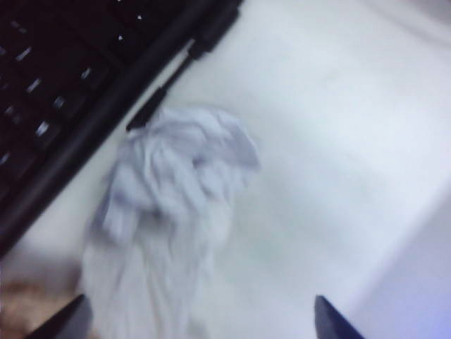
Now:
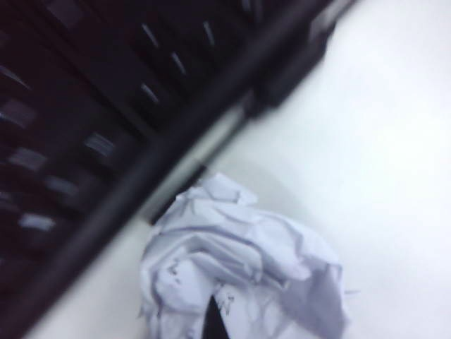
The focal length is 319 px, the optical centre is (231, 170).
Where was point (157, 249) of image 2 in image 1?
[134, 148]
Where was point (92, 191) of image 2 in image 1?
[87, 107]
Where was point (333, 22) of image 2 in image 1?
out of view
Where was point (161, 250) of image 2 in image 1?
[137, 148]
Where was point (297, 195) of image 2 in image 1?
[227, 108]
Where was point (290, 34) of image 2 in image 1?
out of view
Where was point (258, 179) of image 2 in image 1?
[200, 99]
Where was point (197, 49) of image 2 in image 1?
[153, 7]
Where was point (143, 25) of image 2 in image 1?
out of view
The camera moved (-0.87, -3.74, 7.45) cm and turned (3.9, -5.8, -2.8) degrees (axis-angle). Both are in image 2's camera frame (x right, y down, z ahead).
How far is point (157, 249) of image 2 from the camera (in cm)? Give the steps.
Same point in image 1: (134, 148)
Lens distortion: small
Without the rotation = (134, 148) rotated by (-3.9, 5.8, 2.8) degrees = (169, 166)
Shift in y = 166 - 249 = -83 px
Pixels from centre = 166 - 170 = -4 px
Depth = (focal length · move down - pixels from centre · move ahead) / shift = (319 · (-3.74) - (-4) · 7.45) / (-83) = (-1193.06 - (-29.8)) / (-83) = -1163.26 / (-83) = 14.0 cm
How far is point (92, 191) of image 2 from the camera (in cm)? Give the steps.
Same point in image 1: (87, 107)
Lens distortion: small
Without the rotation = (87, 107) rotated by (-3.9, 5.8, 2.8) degrees = (128, 125)
Shift in y = 125 - 191 = -66 px
Pixels from centre = 125 - 170 = -45 px
Depth = (focal length · move down - pixels from centre · move ahead) / shift = (319 · (-3.74) - (-45) · 7.45) / (-66) = (-1193.06 - (-335.25)) / (-66) = -857.81 / (-66) = 13.0 cm
